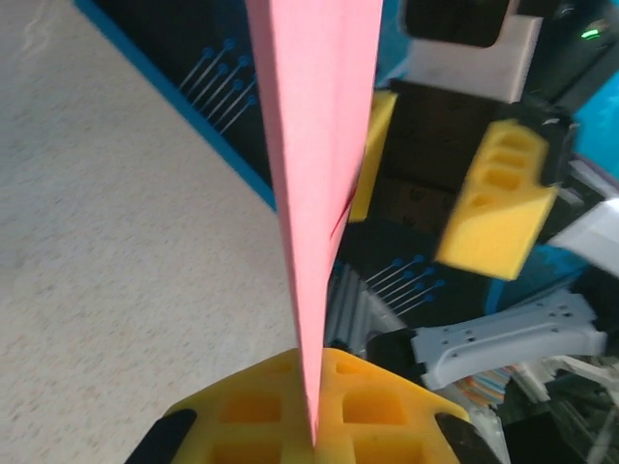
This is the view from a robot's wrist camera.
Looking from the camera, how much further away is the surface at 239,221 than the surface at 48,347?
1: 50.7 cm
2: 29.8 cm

2: 29.8 cm

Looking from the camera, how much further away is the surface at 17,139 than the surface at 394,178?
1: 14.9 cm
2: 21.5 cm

2: 21.5 cm

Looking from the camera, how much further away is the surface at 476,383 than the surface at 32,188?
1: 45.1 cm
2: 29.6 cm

1: 45.1 cm

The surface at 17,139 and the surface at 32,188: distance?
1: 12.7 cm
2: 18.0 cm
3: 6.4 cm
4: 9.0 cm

3: 6.4 cm

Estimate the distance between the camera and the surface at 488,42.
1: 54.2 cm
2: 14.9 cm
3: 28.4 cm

2: 14.9 cm

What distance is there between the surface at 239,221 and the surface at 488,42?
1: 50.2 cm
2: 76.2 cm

1: 50.2 cm

